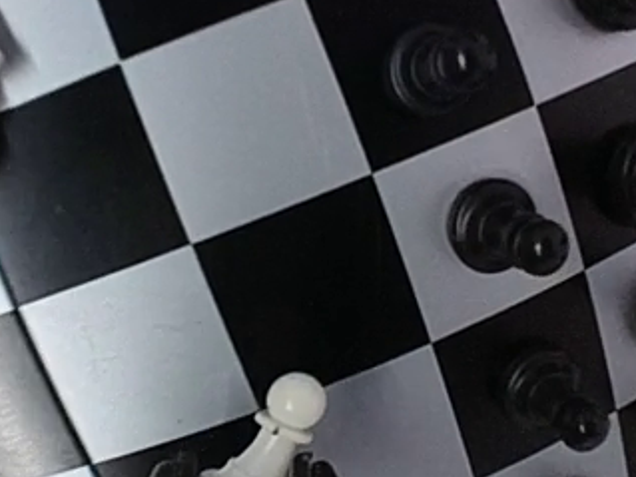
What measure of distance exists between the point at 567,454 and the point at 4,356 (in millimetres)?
107

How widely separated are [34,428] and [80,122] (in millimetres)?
55

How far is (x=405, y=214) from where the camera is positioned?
0.112 meters

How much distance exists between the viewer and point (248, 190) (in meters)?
0.108

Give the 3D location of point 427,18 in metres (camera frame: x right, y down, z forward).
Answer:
(0.019, -0.036, 0.108)

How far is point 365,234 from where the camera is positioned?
0.112 meters

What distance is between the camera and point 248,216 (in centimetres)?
10.9

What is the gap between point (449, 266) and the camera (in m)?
0.115

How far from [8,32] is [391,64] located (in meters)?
0.062

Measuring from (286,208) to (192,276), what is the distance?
1.9 cm

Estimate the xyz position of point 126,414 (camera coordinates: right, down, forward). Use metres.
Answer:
(-0.032, 0.031, 0.112)

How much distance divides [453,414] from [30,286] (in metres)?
0.077

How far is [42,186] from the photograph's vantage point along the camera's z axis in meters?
0.104

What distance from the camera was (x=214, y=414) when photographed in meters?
0.114

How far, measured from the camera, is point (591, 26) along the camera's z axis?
0.112 m

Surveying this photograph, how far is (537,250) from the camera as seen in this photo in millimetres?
93

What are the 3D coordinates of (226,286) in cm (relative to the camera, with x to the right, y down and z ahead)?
(-1.5, 0.8, 11.1)

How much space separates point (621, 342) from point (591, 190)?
31 millimetres
